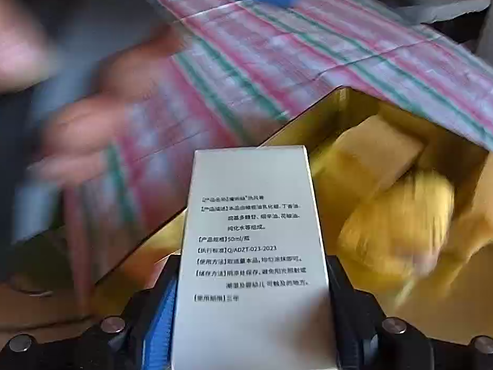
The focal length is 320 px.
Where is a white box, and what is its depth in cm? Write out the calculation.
Pixel: (252, 262)
Edge pixels: (178, 274), (326, 267)
Span in pixels = √((326 - 178)² + (274 - 267)²) = 148 px
Actual span ≈ 4.9 cm
Depth = focal length · actual span / span in pixels = 320 · 4.9 / 148 = 10.6 cm
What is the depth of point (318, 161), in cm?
29.1
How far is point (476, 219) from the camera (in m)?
0.184
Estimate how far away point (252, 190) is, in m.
0.126
